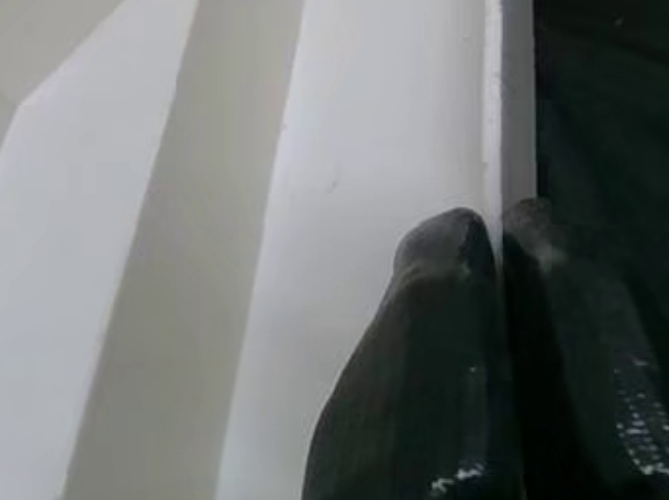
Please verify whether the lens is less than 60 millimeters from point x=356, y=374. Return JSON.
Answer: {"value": false}
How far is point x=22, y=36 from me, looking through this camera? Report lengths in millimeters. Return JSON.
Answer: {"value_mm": 187}
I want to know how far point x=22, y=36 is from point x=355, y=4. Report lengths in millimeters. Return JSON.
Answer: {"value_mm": 78}
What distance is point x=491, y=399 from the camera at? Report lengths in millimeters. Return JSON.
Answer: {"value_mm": 61}
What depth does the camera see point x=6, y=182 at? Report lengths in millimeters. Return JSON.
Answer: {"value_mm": 198}
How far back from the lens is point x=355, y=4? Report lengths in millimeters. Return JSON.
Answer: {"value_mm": 165}
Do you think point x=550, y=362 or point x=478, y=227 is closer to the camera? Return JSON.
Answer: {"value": "point x=550, y=362"}
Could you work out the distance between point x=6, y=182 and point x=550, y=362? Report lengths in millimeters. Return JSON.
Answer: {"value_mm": 165}
